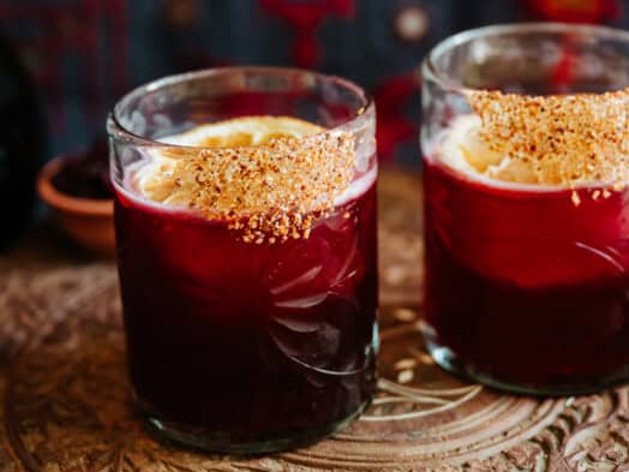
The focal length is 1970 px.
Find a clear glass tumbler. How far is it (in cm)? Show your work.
Pixel: (249, 252)
Edge pixels: (238, 69), (256, 450)
Apparent span = sqrt((256 - 238)^2 + (450 - 69)^2) = 381 px
Actual span ≈ 10.9 cm
Distance from the camera = focal length * actual span / apparent span = 1970 * 10.9 / 381 = 56.4 cm
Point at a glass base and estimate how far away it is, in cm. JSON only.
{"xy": [544, 389], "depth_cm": 59.6}
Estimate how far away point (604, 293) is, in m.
0.59
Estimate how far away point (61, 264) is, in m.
0.70
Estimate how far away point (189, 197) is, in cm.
54.9
